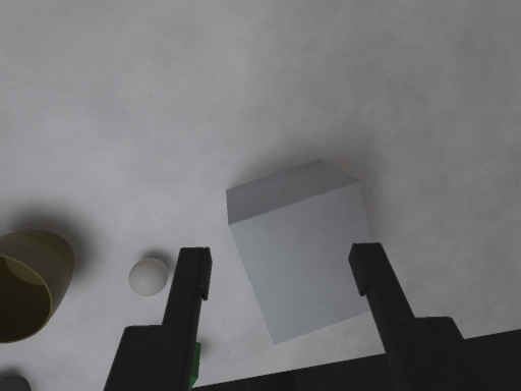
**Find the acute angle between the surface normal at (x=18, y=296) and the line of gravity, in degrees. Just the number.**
74

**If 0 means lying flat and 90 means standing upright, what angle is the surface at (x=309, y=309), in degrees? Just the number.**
0

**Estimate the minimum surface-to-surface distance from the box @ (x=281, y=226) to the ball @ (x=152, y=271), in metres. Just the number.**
0.09

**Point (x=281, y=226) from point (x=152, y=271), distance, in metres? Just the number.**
0.15

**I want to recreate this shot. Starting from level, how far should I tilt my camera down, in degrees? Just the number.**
70

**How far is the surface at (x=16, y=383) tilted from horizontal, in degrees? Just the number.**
90

